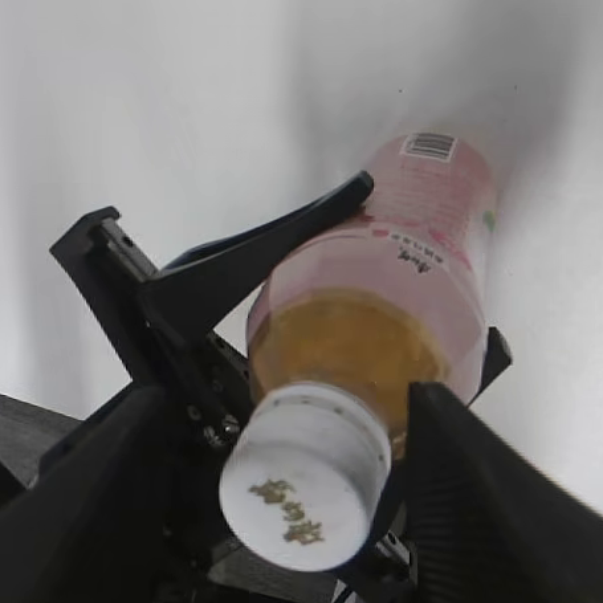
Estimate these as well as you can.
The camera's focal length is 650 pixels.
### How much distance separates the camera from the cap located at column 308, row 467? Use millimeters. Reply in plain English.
Looks like 115 millimeters.

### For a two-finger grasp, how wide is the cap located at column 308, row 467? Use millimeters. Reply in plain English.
Maybe 28 millimeters.

